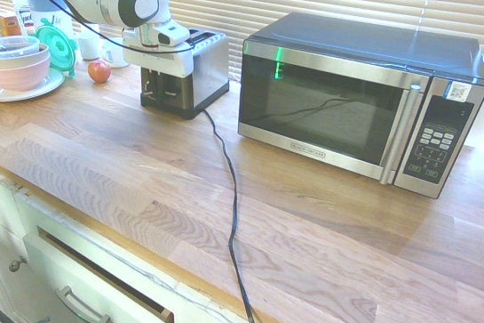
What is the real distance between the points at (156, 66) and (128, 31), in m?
0.117
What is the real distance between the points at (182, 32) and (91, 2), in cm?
19.8
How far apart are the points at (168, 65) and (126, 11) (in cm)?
18.4
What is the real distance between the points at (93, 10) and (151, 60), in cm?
18.8
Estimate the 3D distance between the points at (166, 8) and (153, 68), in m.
0.151
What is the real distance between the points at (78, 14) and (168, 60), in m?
0.212
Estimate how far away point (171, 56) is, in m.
0.800
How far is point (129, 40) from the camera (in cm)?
85.2
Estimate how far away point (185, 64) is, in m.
0.780
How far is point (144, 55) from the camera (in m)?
0.846
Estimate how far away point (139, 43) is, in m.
0.835
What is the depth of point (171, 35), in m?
0.757
